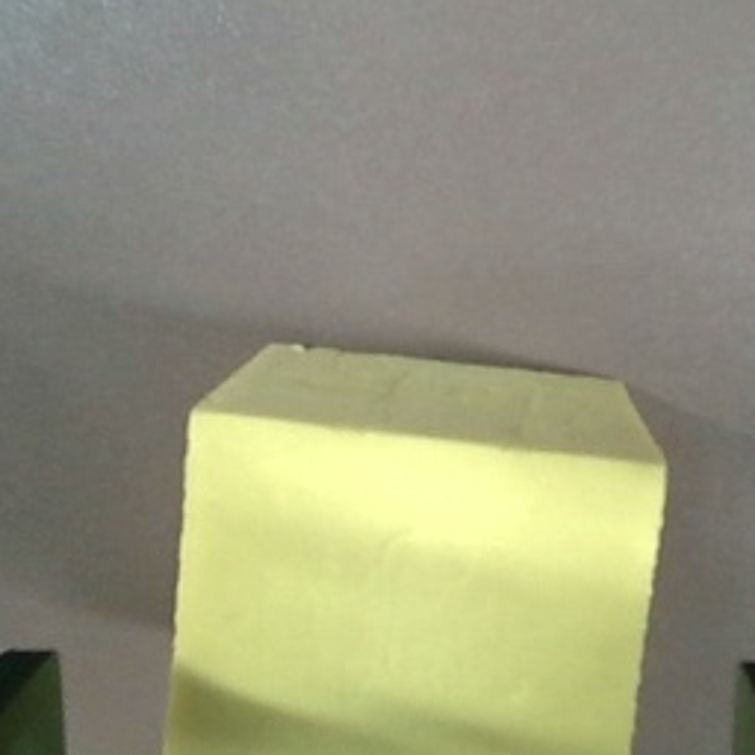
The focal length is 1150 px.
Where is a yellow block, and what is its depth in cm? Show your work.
Position in the image: (420, 541)
Edges: (180, 580), (640, 635)
Size in pixels = sqrt((640 - 180)^2 + (635 - 580)^2) = 463 px
Real size: about 6.1 cm
Distance from the camera = focal length * real size / size in pixels = 1150 * 6.1 / 463 = 15.2 cm
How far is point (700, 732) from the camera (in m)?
0.21
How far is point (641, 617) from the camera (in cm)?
14.7
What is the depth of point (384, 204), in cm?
20.6
